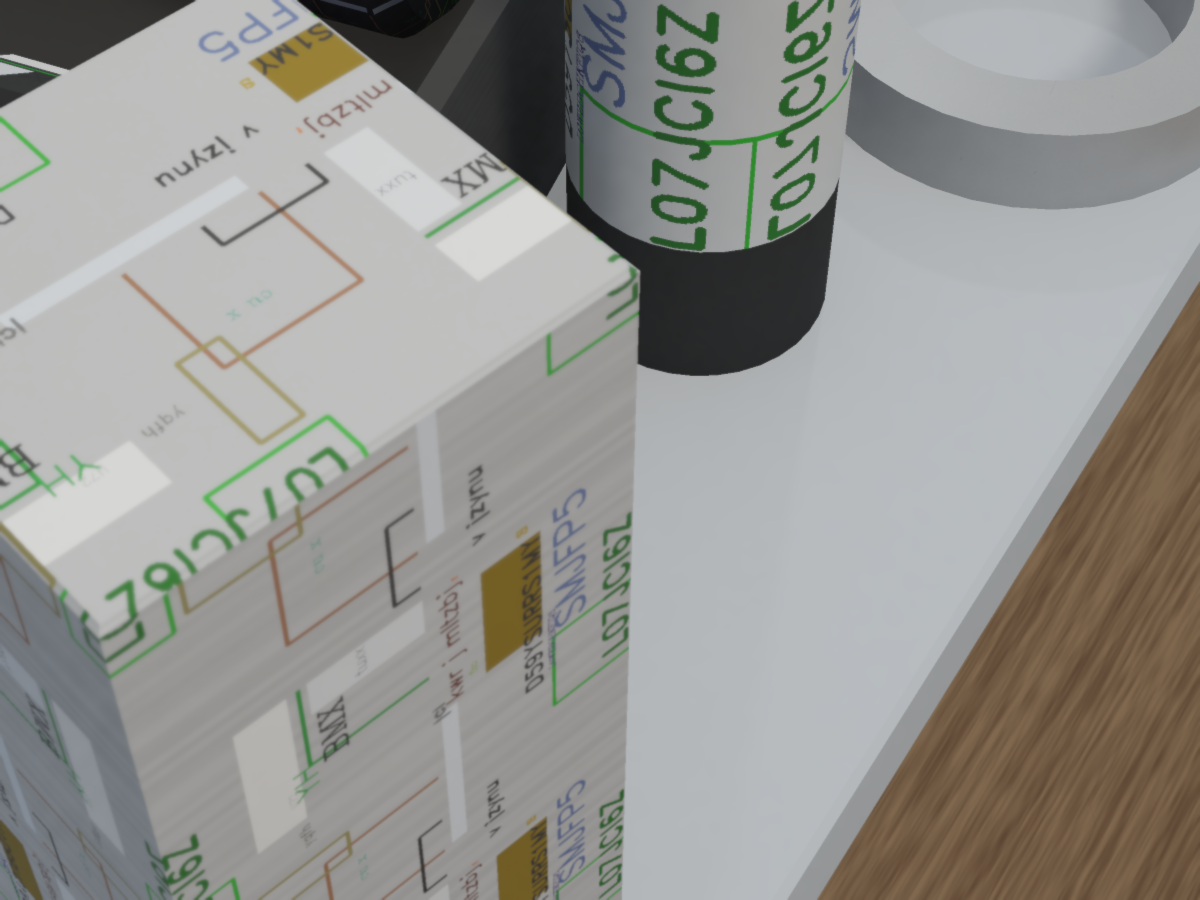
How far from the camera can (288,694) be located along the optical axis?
259mm

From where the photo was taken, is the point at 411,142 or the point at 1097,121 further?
the point at 1097,121

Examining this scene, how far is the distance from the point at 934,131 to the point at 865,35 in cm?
3.1

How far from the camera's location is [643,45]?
453mm

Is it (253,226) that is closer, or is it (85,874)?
(253,226)

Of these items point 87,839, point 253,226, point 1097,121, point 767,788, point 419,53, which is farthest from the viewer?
point 419,53

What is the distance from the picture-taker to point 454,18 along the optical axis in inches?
23.39

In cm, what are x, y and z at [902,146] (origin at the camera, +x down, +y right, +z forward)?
(-7.2, 7.2, 55.8)

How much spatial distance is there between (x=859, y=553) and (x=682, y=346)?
0.203 ft

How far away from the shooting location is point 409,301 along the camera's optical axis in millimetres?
254

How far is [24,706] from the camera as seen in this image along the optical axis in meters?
0.272

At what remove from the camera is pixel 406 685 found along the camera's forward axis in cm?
27.7

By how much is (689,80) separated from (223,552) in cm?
24.4

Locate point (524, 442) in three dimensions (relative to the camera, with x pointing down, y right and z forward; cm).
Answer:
(-0.1, -0.8, 26.2)

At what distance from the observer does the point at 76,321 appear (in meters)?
0.251

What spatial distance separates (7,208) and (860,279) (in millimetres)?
308

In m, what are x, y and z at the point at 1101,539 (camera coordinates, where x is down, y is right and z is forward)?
(0.052, 0.291, 1.366)

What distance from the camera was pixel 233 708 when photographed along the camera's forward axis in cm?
25.2

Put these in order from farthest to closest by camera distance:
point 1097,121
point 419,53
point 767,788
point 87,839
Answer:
point 419,53
point 1097,121
point 767,788
point 87,839

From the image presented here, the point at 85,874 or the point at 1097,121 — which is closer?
the point at 85,874

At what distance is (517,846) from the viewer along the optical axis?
32.9 centimetres

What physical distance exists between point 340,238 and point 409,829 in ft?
0.273

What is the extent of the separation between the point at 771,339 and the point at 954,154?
0.230 feet
